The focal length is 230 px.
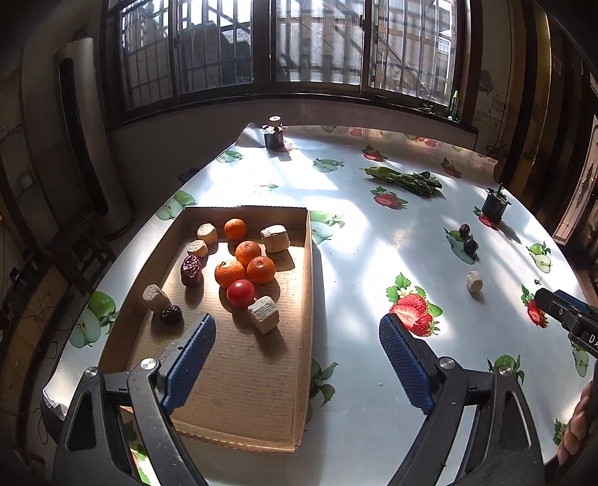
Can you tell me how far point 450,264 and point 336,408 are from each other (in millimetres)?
268

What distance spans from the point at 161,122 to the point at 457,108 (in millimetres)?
1971

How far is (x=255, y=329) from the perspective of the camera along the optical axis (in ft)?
0.749

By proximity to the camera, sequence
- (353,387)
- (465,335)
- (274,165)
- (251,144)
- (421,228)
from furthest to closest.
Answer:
(251,144), (274,165), (421,228), (465,335), (353,387)

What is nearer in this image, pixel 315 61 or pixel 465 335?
pixel 465 335

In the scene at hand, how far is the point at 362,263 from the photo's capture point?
30.2 cm

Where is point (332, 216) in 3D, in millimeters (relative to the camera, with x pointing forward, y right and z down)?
(380, 57, -59)

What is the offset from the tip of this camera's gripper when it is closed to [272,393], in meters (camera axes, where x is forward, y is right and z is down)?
(0.049, -0.023, 0.094)

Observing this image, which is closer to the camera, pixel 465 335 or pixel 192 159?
pixel 465 335

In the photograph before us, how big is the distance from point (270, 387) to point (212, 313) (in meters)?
0.107

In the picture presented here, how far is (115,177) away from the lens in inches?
53.47

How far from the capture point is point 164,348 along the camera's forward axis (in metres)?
0.203

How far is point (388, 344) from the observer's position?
0.327 feet

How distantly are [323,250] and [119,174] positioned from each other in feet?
6.924

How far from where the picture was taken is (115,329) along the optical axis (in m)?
0.181

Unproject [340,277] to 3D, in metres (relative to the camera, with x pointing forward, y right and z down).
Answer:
(0.286, 0.054, 0.033)

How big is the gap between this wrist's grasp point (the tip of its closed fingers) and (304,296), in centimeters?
12.5

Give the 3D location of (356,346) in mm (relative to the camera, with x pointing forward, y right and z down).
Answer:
(217, 61, 98)

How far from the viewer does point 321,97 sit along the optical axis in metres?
1.067

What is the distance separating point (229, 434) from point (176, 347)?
0.457 feet

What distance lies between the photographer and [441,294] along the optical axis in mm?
260

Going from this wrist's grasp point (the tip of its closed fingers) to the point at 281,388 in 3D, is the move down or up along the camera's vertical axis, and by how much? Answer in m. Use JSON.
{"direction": "down", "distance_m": 0.091}

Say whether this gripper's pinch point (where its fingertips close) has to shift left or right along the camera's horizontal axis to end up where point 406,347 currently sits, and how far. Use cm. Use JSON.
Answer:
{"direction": "right", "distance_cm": 4.5}

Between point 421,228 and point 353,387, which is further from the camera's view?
point 421,228

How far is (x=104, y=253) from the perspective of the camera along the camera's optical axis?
1203 millimetres

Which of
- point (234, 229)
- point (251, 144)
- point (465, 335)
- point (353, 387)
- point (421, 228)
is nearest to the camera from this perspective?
point (353, 387)

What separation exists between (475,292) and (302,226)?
0.285 meters
